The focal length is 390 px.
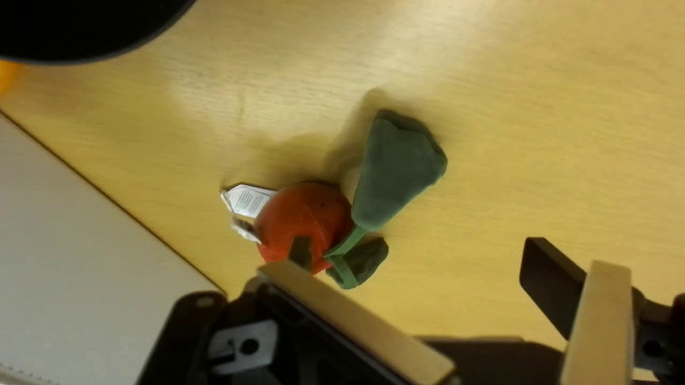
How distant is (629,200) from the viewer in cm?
35.5

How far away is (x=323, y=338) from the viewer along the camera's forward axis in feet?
0.28

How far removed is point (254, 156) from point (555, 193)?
26.3 centimetres

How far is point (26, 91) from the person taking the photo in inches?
10.42

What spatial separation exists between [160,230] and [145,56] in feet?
0.60

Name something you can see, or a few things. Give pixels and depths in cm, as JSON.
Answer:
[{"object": "leafy red plush toy", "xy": [300, 217], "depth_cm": 28.6}]

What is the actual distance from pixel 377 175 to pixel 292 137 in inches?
2.87

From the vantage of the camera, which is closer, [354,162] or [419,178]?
[419,178]

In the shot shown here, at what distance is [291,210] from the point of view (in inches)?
11.40

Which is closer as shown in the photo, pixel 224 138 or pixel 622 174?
pixel 224 138

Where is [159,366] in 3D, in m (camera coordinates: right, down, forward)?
(-0.038, 0.035, 0.080)

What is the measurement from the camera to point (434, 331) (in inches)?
21.32

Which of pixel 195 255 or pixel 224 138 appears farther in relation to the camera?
pixel 195 255

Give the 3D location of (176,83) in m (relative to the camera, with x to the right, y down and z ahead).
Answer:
(-0.111, -0.074, 0.262)

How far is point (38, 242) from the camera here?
0.28 meters

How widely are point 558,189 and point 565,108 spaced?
9.0cm

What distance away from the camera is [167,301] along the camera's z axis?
14.47 inches

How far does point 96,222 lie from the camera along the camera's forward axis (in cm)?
32.2
